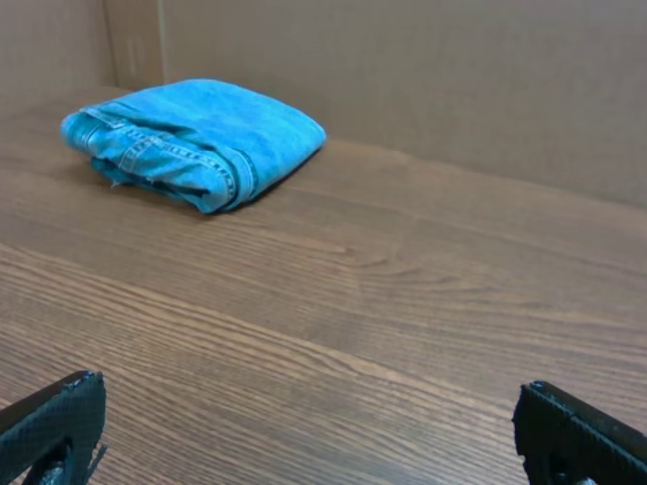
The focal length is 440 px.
**Taking depth into account, what's the distance between the spot at pixel 452,239 and the spot at pixel 309,388? I need it in centimeters. Leave out the unit.**
23.7

**I'd like the distance from the camera to the spot at pixel 96,84. I need it in centimeters. Leave out the unit.**
68.2

**Could you estimate how far the spot at pixel 173,39 is from the camera? I need it in centimeters. Leave out the unit.**
62.4

**the depth at the spot at pixel 348,34? I need it in centimeters. Leave out the unit.**
55.3

